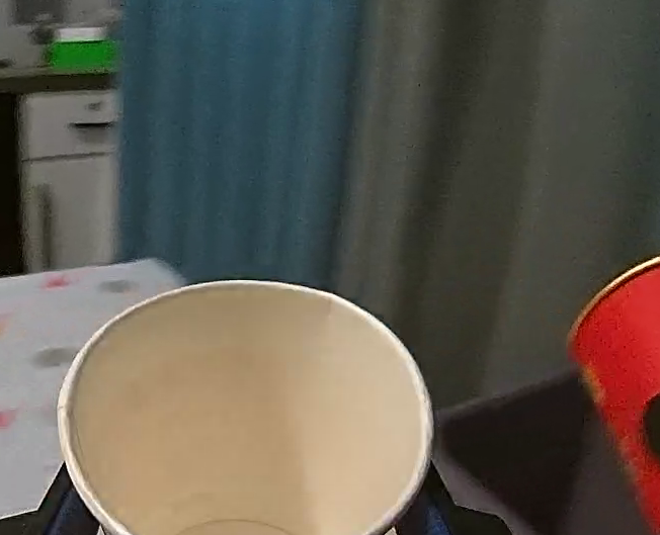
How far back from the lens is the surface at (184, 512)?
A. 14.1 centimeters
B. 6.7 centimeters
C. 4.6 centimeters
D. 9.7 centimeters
A. 14.1 centimeters

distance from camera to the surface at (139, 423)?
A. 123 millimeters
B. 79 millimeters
A. 123 millimeters

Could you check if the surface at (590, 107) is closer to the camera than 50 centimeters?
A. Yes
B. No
A. Yes

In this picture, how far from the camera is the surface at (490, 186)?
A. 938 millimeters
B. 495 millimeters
B. 495 millimeters

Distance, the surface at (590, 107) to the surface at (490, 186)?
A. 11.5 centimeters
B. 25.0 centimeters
A. 11.5 centimeters

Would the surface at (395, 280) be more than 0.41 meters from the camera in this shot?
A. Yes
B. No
A. Yes

